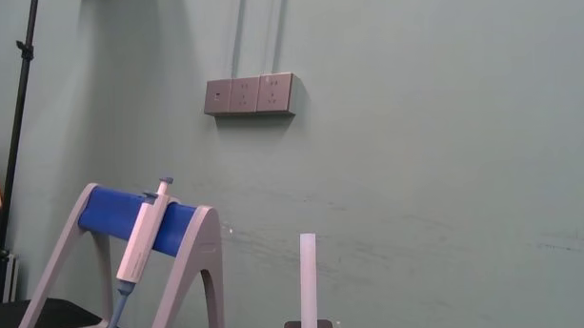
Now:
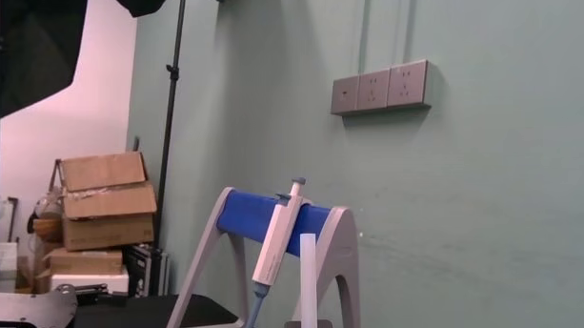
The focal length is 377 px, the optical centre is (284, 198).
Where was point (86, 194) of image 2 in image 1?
out of view
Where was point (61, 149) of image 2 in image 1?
out of view
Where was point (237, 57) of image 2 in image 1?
[106, 43]
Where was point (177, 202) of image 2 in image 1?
[29, 197]
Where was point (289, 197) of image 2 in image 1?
[156, 196]
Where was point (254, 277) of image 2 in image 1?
[119, 276]
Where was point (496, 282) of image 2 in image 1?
[343, 271]
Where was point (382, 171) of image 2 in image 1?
[251, 171]
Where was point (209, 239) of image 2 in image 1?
[68, 238]
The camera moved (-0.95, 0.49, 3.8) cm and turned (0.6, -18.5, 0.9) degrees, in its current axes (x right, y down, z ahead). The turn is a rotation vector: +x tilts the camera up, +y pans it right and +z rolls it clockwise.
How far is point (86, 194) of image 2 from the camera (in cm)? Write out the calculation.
In image 1: out of view, so can't triangulate
Depth ≈ 171.2 cm
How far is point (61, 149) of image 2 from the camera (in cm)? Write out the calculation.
In image 1: out of view, so can't triangulate
Depth ≈ 239.4 cm
